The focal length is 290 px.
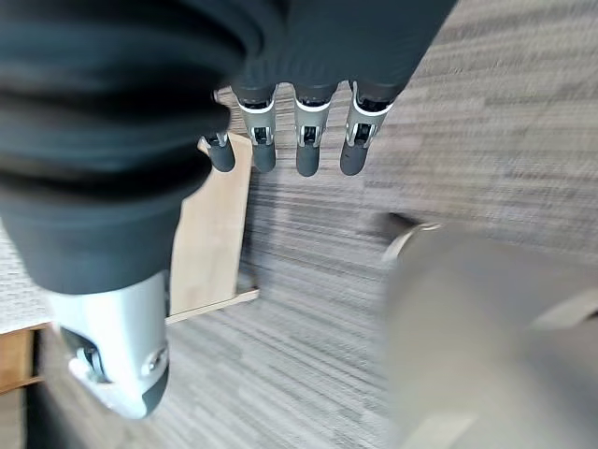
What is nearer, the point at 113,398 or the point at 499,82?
the point at 113,398

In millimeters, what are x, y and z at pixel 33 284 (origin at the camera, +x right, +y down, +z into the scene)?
(-329, 62, 379)

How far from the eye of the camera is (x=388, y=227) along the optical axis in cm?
59.4

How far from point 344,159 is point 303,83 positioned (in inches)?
3.62

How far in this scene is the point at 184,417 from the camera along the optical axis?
97.6 cm

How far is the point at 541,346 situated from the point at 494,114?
0.483 meters

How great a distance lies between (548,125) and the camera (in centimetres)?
45.6

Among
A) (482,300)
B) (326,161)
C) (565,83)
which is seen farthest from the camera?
(326,161)

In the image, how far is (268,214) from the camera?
768mm

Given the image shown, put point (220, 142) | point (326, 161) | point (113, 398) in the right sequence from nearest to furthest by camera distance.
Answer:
point (113, 398) → point (220, 142) → point (326, 161)

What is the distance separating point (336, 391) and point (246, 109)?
0.685 m

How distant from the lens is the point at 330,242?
0.667m

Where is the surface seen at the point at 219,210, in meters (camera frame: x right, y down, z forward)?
(-0.143, -0.059, 0.625)

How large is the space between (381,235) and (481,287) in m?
0.408

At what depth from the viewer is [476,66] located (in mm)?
503

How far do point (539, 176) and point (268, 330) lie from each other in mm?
644

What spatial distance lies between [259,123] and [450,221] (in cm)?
49.6

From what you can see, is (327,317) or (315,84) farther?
(327,317)

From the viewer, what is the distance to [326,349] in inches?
26.84

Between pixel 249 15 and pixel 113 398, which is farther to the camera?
pixel 113 398

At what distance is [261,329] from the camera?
0.793 metres

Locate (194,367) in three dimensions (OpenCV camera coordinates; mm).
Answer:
(-295, 418, 947)

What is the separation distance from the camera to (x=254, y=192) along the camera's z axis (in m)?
0.796
